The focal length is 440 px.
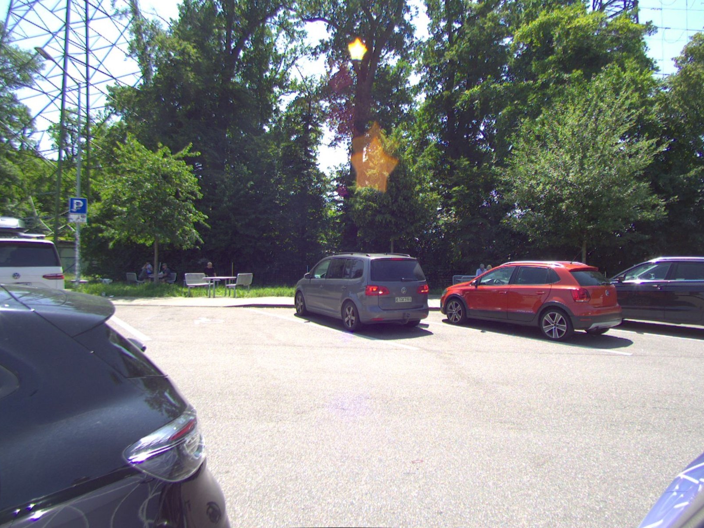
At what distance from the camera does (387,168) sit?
18726 millimetres

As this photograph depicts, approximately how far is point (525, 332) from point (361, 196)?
36.2 feet

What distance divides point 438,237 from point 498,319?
16214mm

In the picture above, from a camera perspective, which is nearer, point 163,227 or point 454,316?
point 454,316

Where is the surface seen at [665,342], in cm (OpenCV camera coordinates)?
(568, 138, 809)

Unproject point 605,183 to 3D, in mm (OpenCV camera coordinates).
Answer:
(9443, -2899, 16511)

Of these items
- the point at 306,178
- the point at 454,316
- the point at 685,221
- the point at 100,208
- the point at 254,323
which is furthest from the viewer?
the point at 100,208

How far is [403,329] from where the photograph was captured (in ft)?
30.8

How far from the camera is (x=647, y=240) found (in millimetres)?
20293

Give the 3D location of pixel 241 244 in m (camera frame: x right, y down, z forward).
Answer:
(-6.73, -1.16, 26.46)

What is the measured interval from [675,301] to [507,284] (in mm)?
3524

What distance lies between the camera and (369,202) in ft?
60.0

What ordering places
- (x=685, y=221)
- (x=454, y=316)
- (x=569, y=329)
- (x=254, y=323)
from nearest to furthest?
1. (x=569, y=329)
2. (x=254, y=323)
3. (x=454, y=316)
4. (x=685, y=221)

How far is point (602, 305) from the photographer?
821 centimetres

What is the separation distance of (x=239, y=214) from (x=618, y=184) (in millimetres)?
20002

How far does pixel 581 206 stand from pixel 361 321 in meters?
12.0

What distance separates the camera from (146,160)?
19.0 m

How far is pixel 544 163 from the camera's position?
59.2ft

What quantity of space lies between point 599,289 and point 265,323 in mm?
6835

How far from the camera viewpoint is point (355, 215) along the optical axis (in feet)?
62.1

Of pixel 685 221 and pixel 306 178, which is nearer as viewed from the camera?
pixel 685 221

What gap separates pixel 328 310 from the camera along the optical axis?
10138 millimetres

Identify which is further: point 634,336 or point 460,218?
point 460,218
